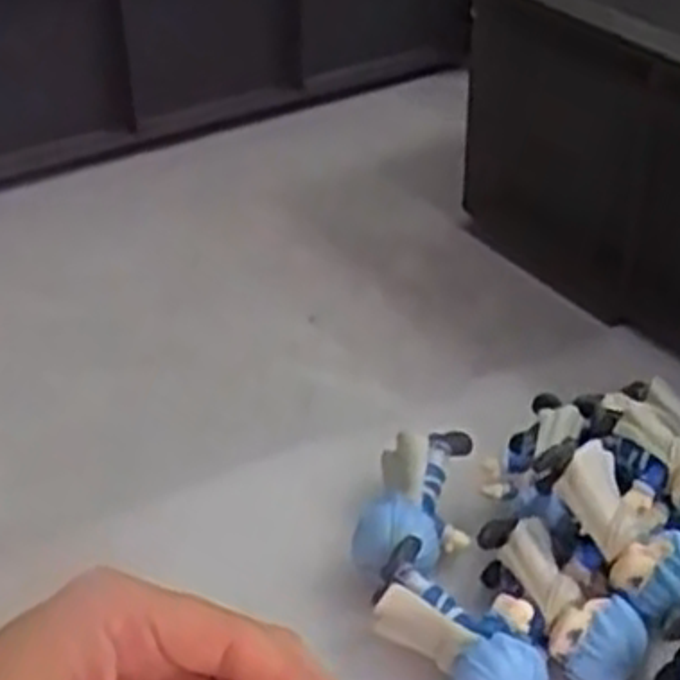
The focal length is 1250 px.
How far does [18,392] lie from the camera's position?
511 mm

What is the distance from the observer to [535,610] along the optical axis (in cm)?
36.6

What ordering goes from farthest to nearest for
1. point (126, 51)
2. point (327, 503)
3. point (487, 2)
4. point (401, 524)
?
point (126, 51)
point (487, 2)
point (327, 503)
point (401, 524)

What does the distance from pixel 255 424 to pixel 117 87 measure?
9.91 inches

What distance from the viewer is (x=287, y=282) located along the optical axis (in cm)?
59.2

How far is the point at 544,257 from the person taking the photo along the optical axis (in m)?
0.577

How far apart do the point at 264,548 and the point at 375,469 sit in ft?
0.172

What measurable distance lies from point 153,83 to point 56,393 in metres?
0.218

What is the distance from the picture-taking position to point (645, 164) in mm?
506

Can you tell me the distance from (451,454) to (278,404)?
9.7 cm

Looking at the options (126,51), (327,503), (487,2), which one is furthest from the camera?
(126,51)

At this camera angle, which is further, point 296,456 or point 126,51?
point 126,51

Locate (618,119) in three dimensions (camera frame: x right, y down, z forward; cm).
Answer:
(11.0, -8.6, 50.4)

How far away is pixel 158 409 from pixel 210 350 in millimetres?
48

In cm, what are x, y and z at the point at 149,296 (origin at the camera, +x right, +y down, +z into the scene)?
(-8.6, -1.8, 58.5)

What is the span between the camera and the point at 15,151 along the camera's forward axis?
699mm

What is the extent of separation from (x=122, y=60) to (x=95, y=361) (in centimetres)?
19.4

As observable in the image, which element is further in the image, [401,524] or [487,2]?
[487,2]

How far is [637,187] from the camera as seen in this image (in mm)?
518

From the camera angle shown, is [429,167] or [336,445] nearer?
[336,445]

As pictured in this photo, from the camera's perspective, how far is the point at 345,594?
15.83 inches

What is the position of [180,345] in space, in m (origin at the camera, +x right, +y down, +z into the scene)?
(-0.069, 0.003, 0.553)

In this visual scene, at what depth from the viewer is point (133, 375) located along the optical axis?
0.534 m
